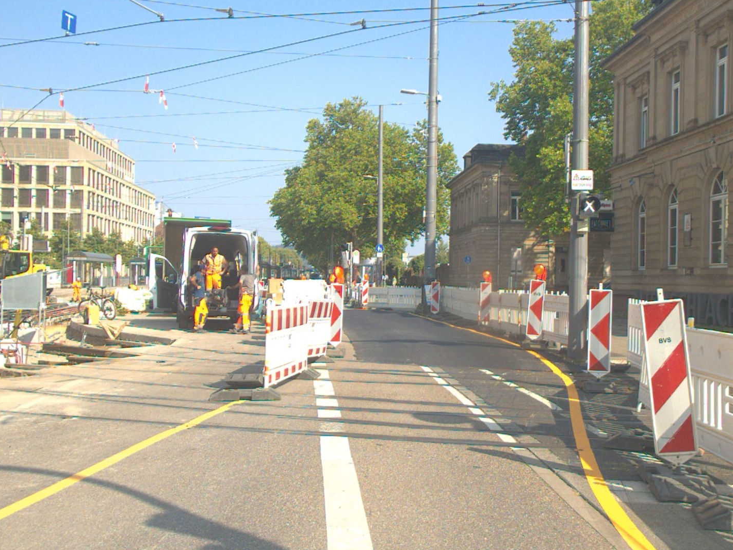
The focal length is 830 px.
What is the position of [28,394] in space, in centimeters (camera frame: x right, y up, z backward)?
(-394, -133, -987)

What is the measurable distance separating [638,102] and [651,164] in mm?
4125

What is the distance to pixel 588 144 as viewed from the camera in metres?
52.2

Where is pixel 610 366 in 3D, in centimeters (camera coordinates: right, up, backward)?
(324, -115, -1094)

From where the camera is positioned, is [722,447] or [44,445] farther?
[44,445]

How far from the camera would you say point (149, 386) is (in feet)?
35.4

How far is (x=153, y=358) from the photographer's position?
14338mm

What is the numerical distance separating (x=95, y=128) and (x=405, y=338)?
12318mm

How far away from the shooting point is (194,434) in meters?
7.63

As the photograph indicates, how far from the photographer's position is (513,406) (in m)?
9.36

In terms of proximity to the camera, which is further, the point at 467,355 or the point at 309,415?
the point at 467,355

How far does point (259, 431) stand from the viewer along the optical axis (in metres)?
7.67

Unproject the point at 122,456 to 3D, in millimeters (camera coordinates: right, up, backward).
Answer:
(-1928, -1368, -6672)

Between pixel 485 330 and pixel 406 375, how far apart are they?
8.26 metres

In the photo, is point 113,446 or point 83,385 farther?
point 83,385

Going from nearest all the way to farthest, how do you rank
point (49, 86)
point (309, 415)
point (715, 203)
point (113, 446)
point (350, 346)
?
point (113, 446)
point (309, 415)
point (350, 346)
point (49, 86)
point (715, 203)

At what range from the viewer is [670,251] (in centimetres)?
2905

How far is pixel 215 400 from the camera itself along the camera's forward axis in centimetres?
968

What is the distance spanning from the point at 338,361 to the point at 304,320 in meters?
2.48

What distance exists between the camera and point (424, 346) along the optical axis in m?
16.1

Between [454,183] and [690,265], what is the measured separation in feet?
162

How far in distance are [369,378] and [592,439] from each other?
15.8ft

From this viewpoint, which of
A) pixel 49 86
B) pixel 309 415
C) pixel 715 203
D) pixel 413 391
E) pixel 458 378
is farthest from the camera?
pixel 715 203
